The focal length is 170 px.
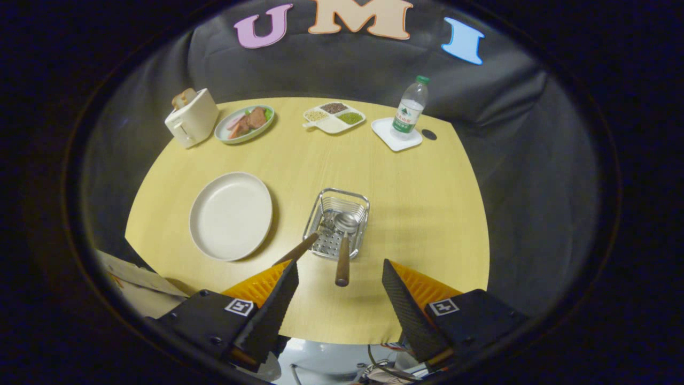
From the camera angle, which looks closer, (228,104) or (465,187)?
(465,187)

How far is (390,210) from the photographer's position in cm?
36.7

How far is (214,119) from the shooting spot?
47.0cm

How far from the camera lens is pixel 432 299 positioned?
7.6 centimetres

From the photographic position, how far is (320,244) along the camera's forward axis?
12.15 inches

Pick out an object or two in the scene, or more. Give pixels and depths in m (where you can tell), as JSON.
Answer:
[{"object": "pale yellow wood-grain tabletop", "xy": [417, 214], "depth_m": 0.366}, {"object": "silver wire cutlery holder", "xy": [337, 221]}, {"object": "cream plate", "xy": [231, 215], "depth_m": 0.327}, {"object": "clear bottle", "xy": [410, 109]}, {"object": "cream toaster", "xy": [191, 118]}]

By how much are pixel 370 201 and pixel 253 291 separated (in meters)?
0.318

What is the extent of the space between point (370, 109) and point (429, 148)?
26.3 cm

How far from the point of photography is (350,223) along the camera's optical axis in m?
0.325

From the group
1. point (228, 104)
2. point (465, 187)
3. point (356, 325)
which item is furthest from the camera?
point (228, 104)

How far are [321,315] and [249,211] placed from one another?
28.5 cm

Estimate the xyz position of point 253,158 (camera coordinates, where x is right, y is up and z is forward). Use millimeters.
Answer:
(-246, 128, 414)

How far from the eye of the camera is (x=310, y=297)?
27.9cm

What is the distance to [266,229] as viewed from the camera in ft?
0.986

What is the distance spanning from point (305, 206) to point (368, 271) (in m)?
0.199

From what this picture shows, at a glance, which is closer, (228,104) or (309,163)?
(309,163)

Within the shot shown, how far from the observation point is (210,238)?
0.965 ft

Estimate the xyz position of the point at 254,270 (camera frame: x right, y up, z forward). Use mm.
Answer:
(-182, -163, 290)
